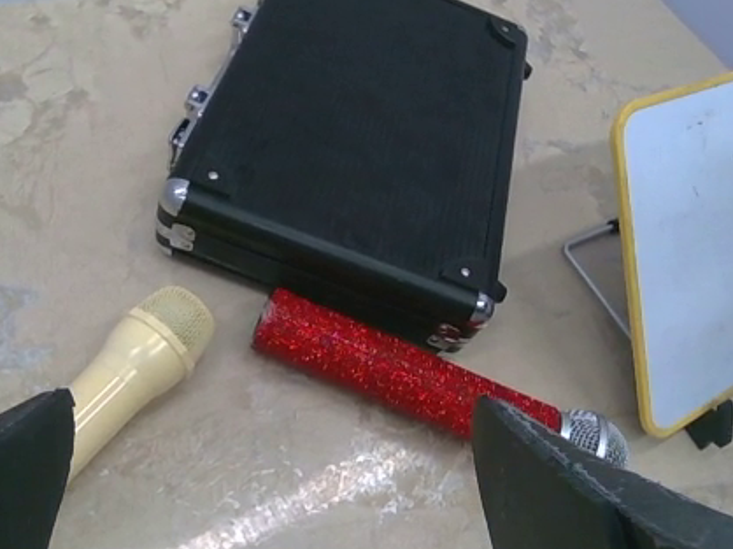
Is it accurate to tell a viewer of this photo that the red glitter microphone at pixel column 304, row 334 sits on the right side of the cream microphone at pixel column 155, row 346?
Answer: yes
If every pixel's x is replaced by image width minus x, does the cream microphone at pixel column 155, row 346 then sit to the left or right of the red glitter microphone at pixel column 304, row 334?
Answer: right
